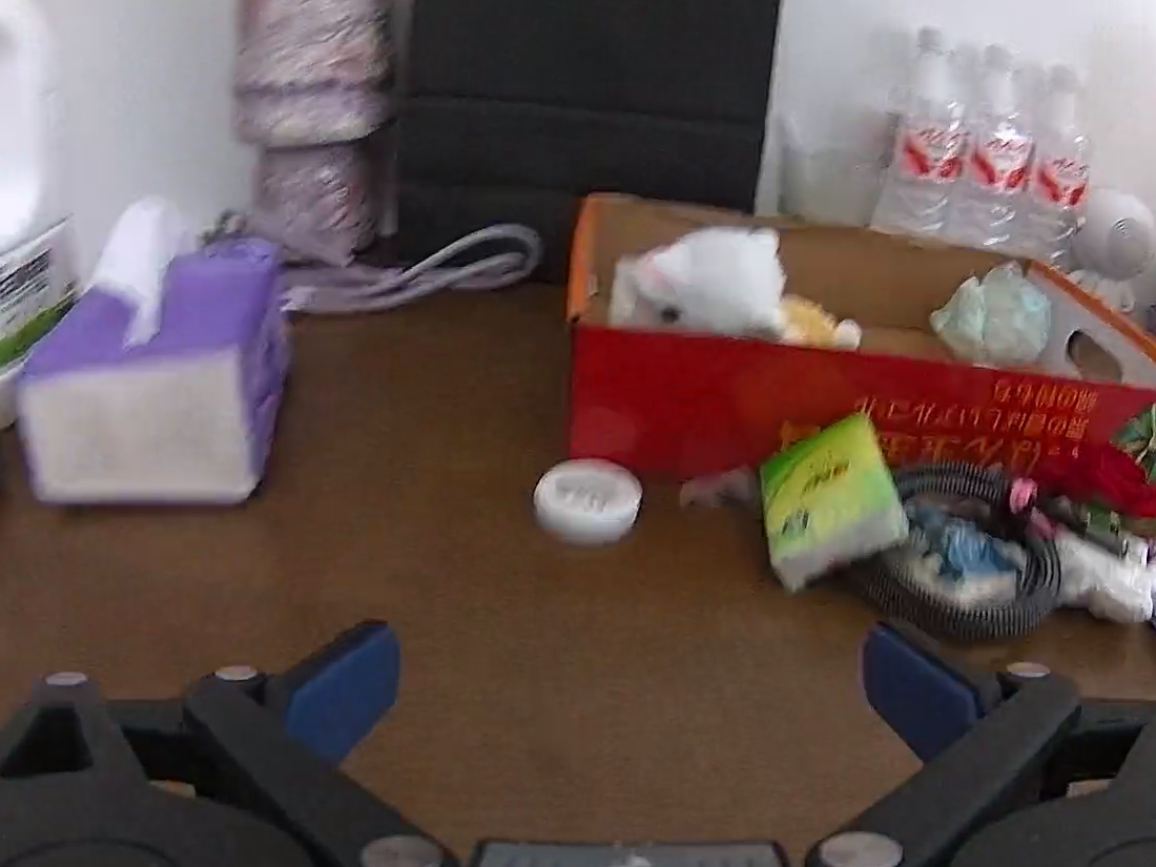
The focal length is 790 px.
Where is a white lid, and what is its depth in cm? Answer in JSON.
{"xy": [587, 499], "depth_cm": 30.0}
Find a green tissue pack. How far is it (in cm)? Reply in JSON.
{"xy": [827, 502], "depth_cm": 27.3}
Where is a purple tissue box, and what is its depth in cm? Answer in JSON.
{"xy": [152, 372], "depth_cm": 24.7}
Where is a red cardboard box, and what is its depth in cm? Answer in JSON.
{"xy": [858, 404], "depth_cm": 31.0}
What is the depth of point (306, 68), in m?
0.466
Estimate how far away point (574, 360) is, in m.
0.302
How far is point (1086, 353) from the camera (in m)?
0.445
